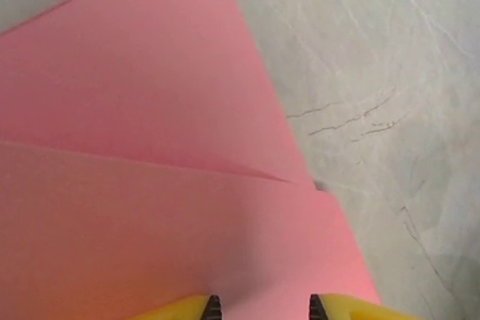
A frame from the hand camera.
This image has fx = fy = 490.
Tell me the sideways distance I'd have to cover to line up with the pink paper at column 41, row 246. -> Just about 1.3 inches left.
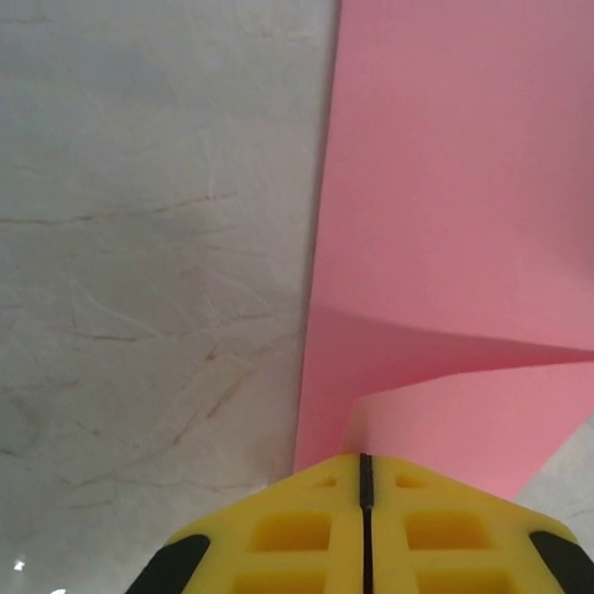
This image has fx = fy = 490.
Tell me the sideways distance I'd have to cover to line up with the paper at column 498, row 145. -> Just about 1.4 inches right.
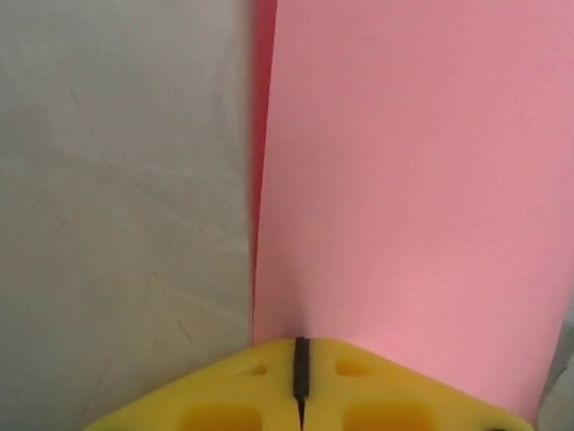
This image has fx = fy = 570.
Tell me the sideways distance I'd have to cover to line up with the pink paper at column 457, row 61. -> Just about 1.0 inches right.
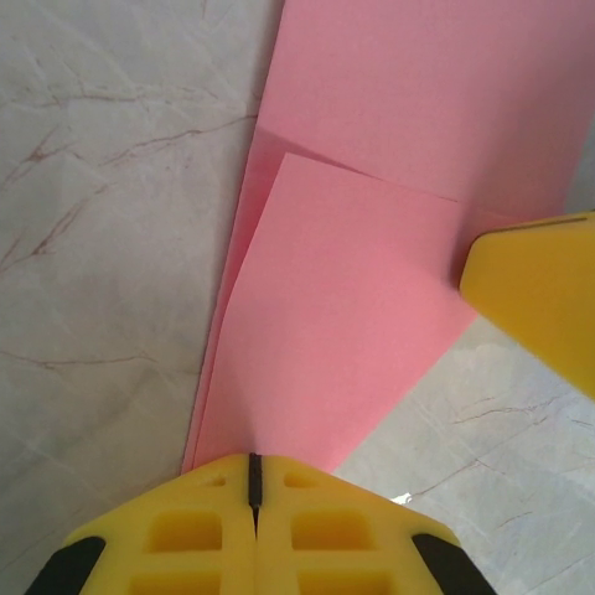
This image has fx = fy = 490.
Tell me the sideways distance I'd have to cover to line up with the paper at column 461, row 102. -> Just about 1.7 inches right.
